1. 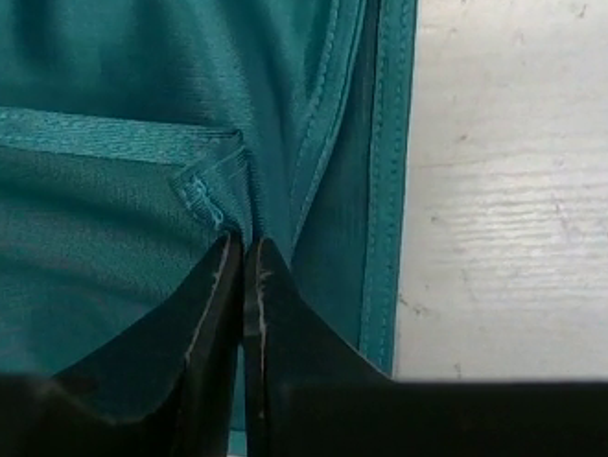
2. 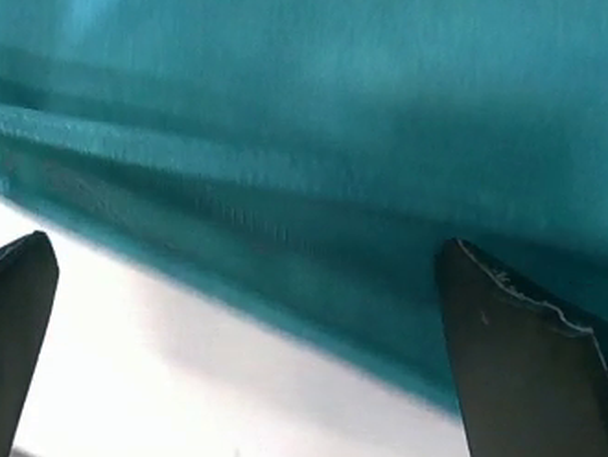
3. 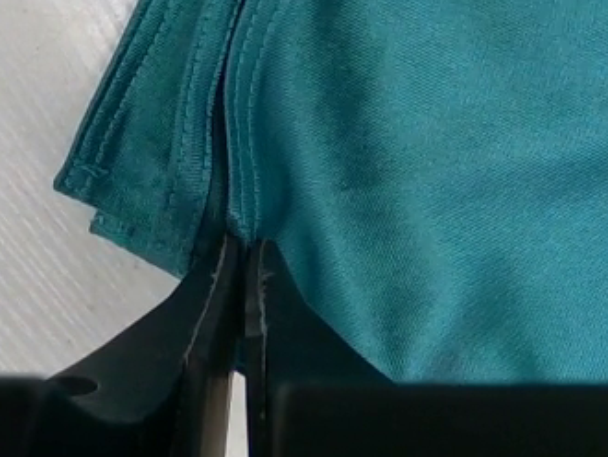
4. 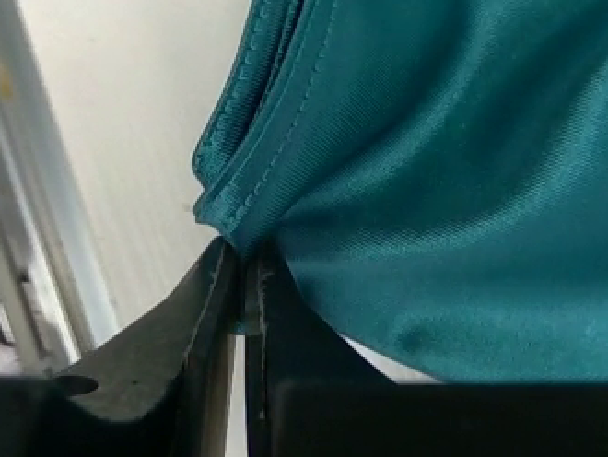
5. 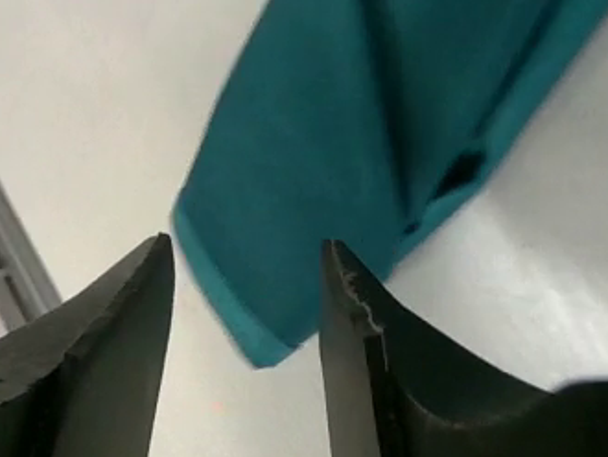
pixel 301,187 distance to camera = 223 millimeters.
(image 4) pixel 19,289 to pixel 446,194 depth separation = 83 millimeters.
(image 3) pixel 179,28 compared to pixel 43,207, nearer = Pixel 179,28.
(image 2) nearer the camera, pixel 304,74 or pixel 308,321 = Pixel 304,74.
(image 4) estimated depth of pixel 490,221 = 157 millimeters.
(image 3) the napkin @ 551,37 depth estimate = 153 millimeters.
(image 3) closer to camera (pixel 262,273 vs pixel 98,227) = Pixel 262,273.
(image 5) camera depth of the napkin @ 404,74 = 205 millimeters.
